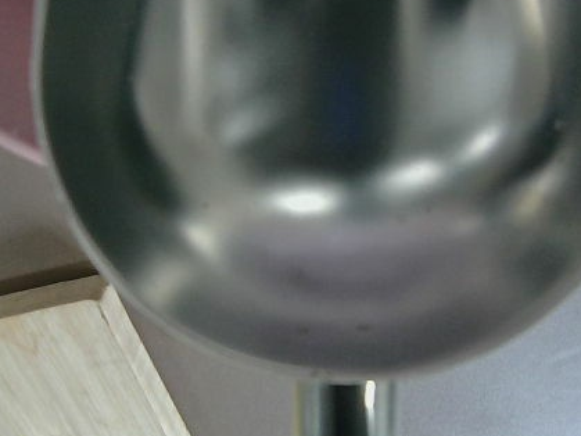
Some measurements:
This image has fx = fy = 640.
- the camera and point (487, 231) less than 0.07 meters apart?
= No
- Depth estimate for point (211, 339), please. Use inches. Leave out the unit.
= 4.8
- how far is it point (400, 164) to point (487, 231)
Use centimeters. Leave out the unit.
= 2.2
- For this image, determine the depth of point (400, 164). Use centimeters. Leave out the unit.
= 13.3
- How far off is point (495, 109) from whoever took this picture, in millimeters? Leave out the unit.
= 135
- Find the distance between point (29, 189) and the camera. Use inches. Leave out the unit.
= 8.9
